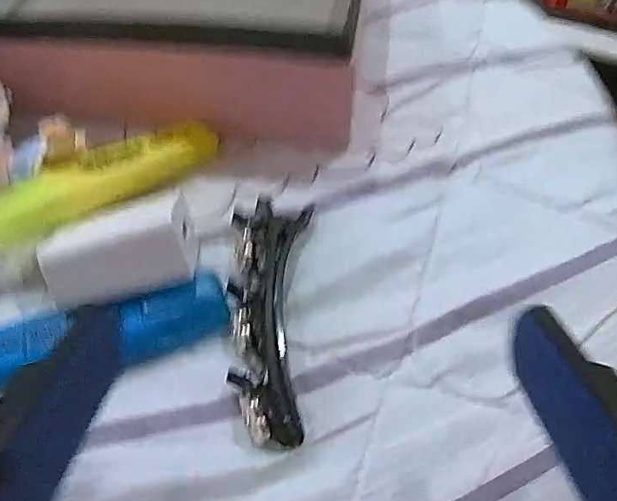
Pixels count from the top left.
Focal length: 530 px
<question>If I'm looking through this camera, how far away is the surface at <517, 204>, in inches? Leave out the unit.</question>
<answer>8.2</answer>
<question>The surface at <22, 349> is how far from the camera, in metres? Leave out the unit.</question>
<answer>0.159</answer>
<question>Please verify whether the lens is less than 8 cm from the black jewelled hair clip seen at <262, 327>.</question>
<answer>no</answer>
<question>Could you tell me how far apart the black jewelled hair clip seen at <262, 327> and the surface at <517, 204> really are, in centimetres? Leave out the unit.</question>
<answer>11.8</answer>
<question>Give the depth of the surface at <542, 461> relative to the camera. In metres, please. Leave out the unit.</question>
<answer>0.148</answer>
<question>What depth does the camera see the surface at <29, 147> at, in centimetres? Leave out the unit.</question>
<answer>19.7</answer>
